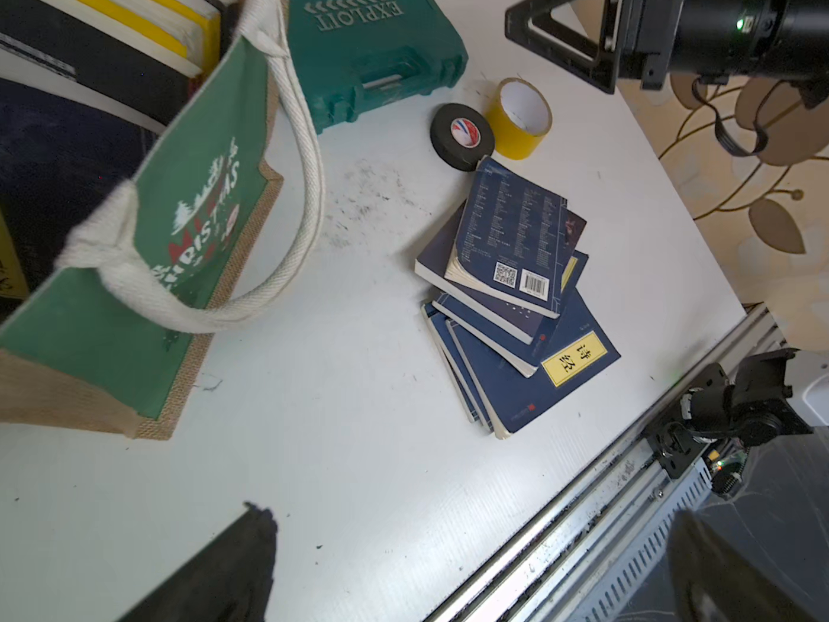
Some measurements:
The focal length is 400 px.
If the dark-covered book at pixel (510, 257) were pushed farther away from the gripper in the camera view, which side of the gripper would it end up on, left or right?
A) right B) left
A

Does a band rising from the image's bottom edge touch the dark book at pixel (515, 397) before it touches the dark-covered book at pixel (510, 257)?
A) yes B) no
A

